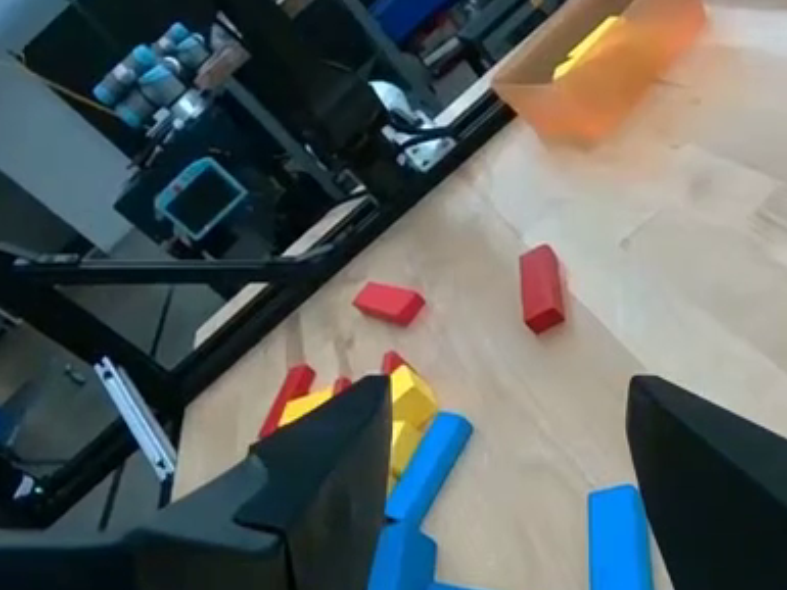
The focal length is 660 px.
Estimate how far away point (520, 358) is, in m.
0.453
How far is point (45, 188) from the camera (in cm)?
472.4
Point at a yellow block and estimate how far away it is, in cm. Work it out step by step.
Pixel: (411, 392)
Endpoints: (413, 372), (413, 427)
Size in pixels = 427 − 372 = 55 px
Physical size ≈ 3.9 cm
Distance = focal length × physical size / size in pixels = 660 × 3.9 / 55 = 46.8 cm
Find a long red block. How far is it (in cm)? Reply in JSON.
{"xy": [297, 382], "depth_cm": 61.6}
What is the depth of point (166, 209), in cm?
255.9
